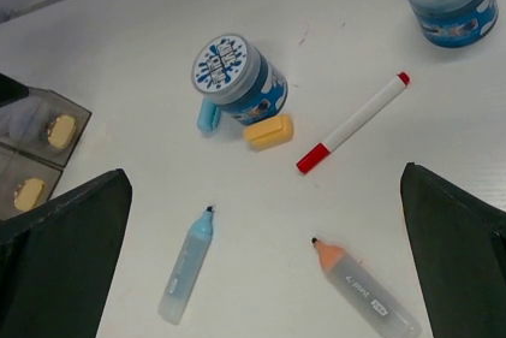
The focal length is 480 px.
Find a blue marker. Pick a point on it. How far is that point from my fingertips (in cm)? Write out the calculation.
Where the fingertips would meet: at (264, 177), depth: about 14.9 cm
Blue marker: at (185, 266), depth: about 42.1 cm
Ahead = object depth - fingertip depth = 42.1 - 14.9 = 27.2 cm
Right of the fingertips: about -7.9 cm
Down from the fingertips: about 11.4 cm
Straight-line distance = sqrt(ahead^2 + right^2 + down^2) = sqrt(27.2^2 + (-7.9)^2 + 11.4^2) = 30.5 cm
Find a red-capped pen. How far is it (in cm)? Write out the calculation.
Pixel: (353, 122)
Edge pixels: (298, 171), (408, 76)
Apparent size = sqrt((408 - 298)^2 + (171 - 76)^2) = 145 px
Real size: about 12.4 cm
Distance from the camera = focal length * real size / apparent size = 480 * 12.4 / 145 = 41.0 cm
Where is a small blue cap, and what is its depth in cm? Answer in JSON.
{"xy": [208, 114], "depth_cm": 48.1}
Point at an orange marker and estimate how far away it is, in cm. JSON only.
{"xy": [365, 295], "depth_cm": 34.1}
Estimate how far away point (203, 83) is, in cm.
42.4
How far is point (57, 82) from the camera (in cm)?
67.6
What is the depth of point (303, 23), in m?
0.49
